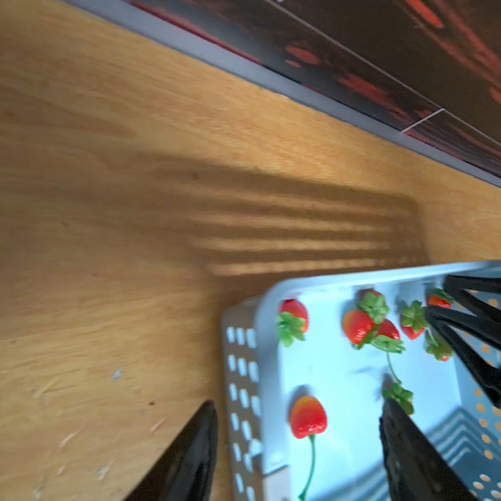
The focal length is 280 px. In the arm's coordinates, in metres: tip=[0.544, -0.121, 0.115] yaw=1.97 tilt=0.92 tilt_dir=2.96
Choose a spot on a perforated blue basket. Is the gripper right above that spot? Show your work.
Perforated blue basket: pixel (242, 390)
Spot straight below the gripper: (289, 410)
Error right in the picture ≈ 0.017 m, after correcting for the viewing angle (in raw pixels, the point is left of the landing spot)
Error up in the picture ≈ -0.005 m, after correcting for the viewing angle (in raw pixels, the point is above the landing spot)
Picture right, in the arm's axes = (cos(yaw), sin(yaw)) = (cos(1.97), sin(1.97)) = (-0.389, 0.921)
Picture up, in the arm's axes = (-sin(yaw), cos(yaw)) = (-0.921, -0.389)
Move = error right · picture right + error up · picture up = 0.017 · (-0.389, 0.921) + (-0.005) · (-0.921, -0.389) = (-0.002, 0.018) m
New position = tip + move = (0.544, -0.121) + (-0.002, 0.018) = (0.542, -0.103) m
Length of the move = √((-0.002)² + 0.018²) = 0.018 m
Lined up (within 0.02 m)? 0.018 < 0.02, so yes
